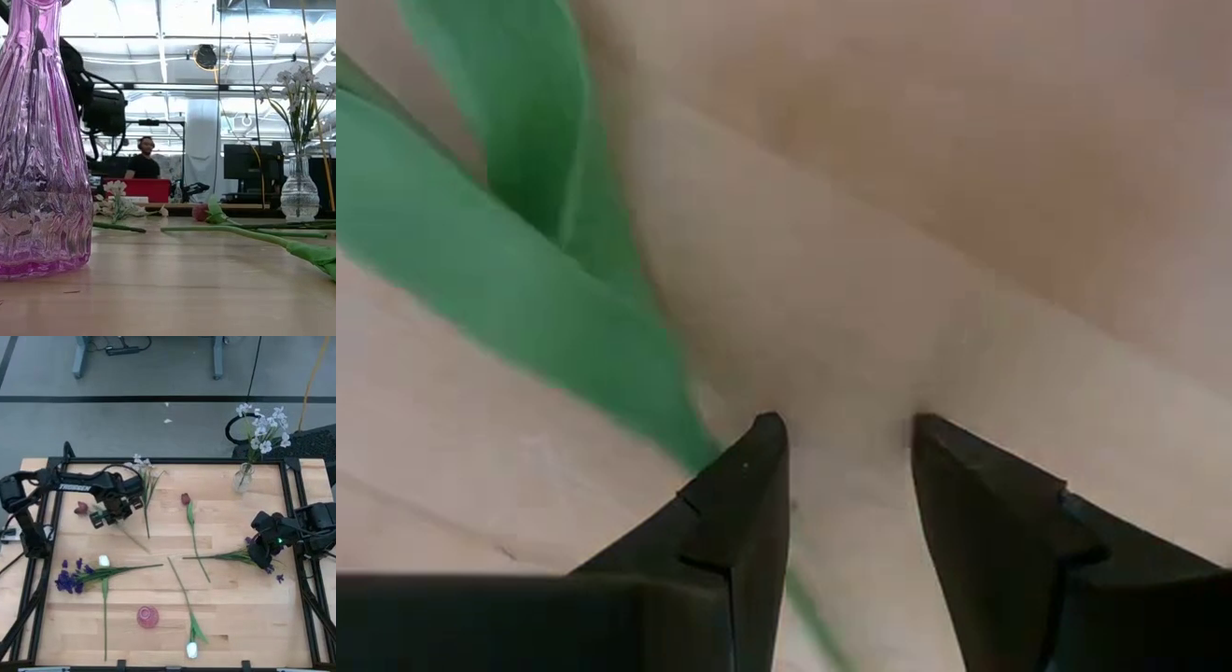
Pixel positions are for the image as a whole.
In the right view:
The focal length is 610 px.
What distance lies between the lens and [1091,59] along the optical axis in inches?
3.29

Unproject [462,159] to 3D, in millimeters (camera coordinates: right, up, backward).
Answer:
(-51, 28, -97)

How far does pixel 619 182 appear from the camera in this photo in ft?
0.30

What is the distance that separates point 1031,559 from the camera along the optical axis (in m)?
0.06

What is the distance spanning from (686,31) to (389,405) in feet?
0.27

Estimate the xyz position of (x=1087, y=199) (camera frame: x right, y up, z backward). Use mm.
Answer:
(46, 21, -91)

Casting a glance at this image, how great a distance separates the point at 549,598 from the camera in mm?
34

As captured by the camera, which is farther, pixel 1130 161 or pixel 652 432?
pixel 652 432

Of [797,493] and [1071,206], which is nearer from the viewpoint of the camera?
[1071,206]

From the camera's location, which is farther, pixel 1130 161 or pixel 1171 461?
pixel 1171 461

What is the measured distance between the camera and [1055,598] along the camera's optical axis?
58mm

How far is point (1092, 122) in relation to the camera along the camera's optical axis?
87 millimetres

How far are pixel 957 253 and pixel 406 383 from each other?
3.82 inches

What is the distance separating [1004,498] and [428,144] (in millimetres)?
98

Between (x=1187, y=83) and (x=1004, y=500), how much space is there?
0.214 ft

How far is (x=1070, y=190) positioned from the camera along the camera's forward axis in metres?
0.09

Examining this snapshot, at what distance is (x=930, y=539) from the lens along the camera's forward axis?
94 millimetres

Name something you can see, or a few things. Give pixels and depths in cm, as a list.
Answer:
- green leaf (469, 261): 9.9 cm
